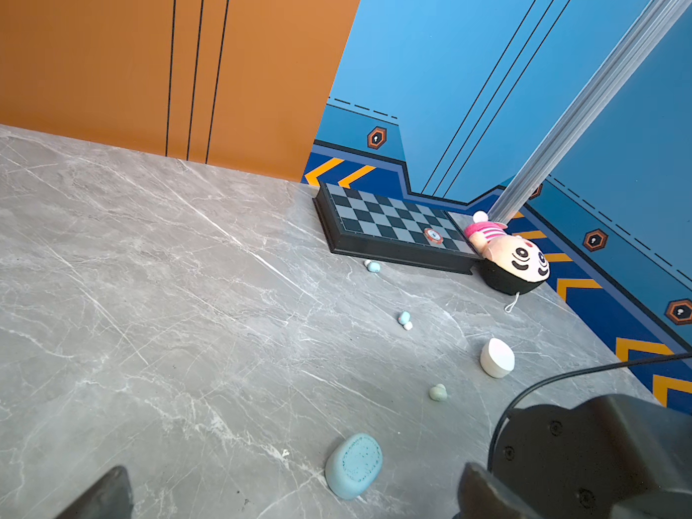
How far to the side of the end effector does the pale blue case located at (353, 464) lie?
right: 2.1 in
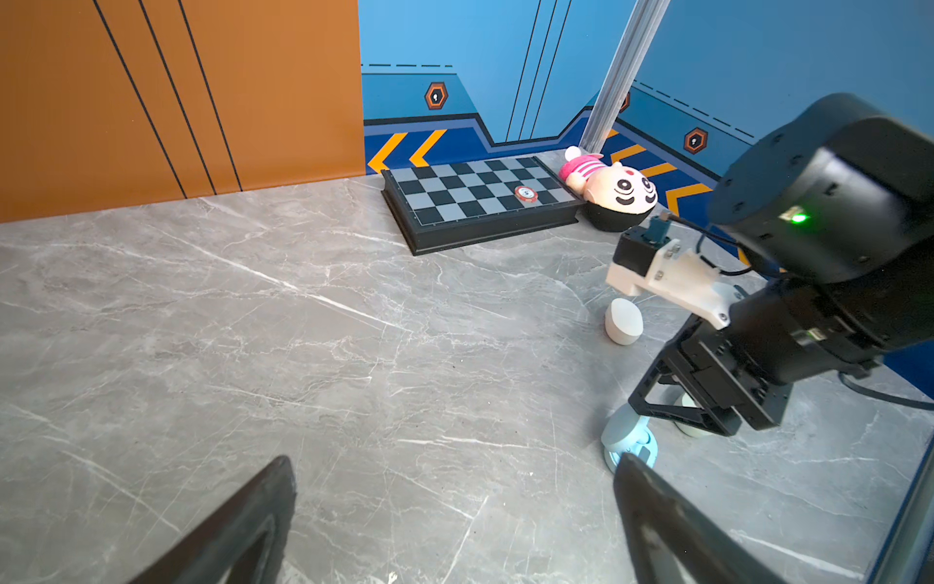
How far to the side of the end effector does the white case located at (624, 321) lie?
right: 8.5 in
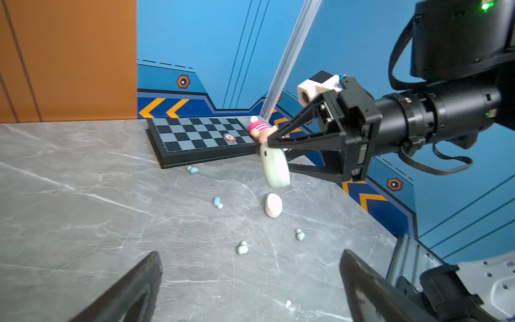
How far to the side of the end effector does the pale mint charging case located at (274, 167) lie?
right: 1.1 in
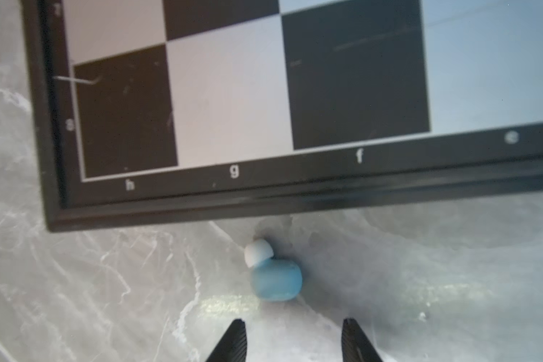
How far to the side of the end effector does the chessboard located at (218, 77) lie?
left: 0.8 in
